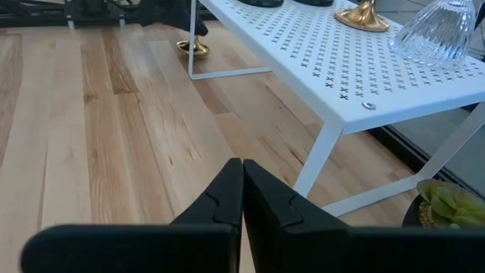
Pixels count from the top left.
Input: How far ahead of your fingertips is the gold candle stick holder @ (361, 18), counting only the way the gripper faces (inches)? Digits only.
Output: 9.9
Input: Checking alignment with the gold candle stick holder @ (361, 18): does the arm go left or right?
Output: right
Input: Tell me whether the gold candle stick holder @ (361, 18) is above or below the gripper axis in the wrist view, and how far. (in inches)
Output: up 2.3
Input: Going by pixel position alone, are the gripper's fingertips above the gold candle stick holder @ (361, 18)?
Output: no
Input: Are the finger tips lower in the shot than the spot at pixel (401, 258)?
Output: no
